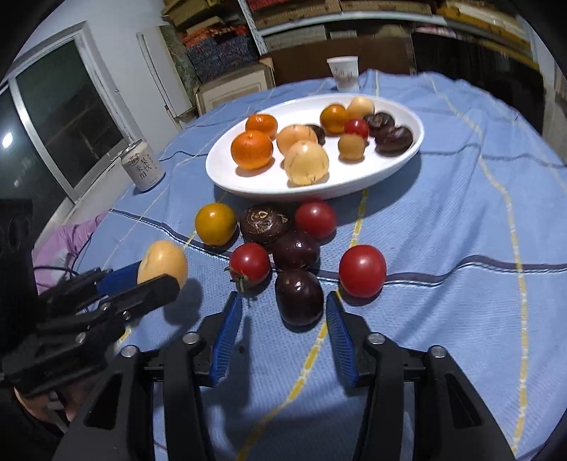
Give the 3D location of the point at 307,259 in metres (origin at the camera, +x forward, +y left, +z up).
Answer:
(0.136, -0.014, -0.011)

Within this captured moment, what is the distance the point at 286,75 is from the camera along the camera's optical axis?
1068 mm

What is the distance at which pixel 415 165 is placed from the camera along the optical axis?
0.613 ft

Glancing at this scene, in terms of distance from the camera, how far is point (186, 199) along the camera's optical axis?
26.0 centimetres

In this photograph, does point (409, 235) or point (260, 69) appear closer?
point (409, 235)

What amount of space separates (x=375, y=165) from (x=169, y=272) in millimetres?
196

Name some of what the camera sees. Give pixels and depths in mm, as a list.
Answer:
- dark plum (299, 296): 113 mm
- white oval plate (284, 190): 153 mm
- orange (215, 224): 169 mm

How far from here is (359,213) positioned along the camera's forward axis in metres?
0.170

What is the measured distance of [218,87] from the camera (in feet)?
3.919

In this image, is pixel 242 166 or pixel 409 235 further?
pixel 242 166

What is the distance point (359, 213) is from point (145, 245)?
0.242 meters

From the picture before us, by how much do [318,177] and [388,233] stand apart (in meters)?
0.077

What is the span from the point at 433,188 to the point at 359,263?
118 mm

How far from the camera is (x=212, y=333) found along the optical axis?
0.082 m

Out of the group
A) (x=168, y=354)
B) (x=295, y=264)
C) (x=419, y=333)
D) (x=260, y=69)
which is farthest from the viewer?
(x=260, y=69)

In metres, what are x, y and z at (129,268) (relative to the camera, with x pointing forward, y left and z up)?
(0.136, 0.120, -0.021)

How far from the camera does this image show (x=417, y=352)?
0.069 meters

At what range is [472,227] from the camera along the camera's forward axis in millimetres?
122
